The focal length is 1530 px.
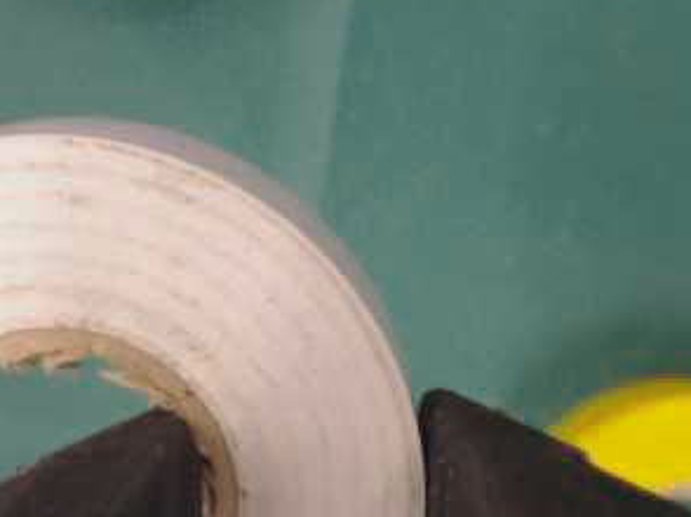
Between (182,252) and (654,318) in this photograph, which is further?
(654,318)

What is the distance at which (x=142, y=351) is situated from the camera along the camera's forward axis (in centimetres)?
14.7

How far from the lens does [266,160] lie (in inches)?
12.22

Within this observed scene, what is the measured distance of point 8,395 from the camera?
30.4cm

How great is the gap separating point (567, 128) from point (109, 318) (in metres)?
0.182

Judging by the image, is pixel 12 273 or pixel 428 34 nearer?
pixel 12 273

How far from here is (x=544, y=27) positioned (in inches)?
12.15

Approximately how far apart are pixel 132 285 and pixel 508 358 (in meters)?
0.184

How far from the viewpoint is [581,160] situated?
1.031 feet

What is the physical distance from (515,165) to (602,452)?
6.1 cm

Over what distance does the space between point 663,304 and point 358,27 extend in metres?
0.086

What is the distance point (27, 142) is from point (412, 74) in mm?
170

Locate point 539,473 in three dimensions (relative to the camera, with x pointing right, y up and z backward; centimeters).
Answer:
(1.5, -1.7, -11.8)

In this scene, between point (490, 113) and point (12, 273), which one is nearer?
point (12, 273)

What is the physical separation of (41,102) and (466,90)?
8.5 centimetres

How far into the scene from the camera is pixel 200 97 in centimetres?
30.7

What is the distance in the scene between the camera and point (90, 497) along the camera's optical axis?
0.373 ft

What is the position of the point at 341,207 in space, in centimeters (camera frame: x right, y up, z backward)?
(-0.1, 1.0, -31.3)

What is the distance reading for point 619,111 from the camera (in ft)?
1.026

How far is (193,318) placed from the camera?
0.146 meters

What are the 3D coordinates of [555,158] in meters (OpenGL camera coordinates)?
(0.043, 0.020, -0.314)
